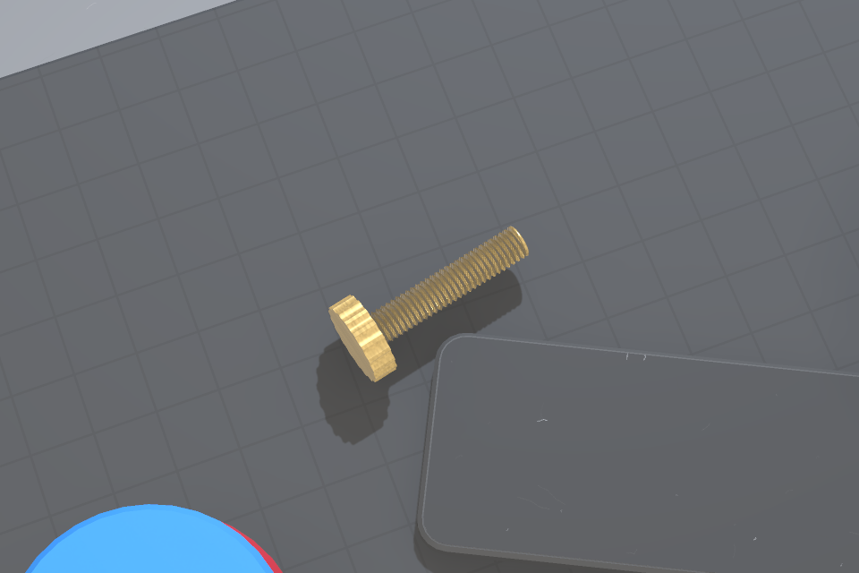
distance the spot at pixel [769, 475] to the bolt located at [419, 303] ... 5.0 in
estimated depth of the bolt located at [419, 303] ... 28.5 in
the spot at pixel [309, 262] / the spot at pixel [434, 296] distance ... 2.0 in
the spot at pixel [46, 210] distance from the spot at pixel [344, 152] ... 4.1 in
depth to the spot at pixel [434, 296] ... 28.6 in
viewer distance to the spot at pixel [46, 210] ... 29.7 in
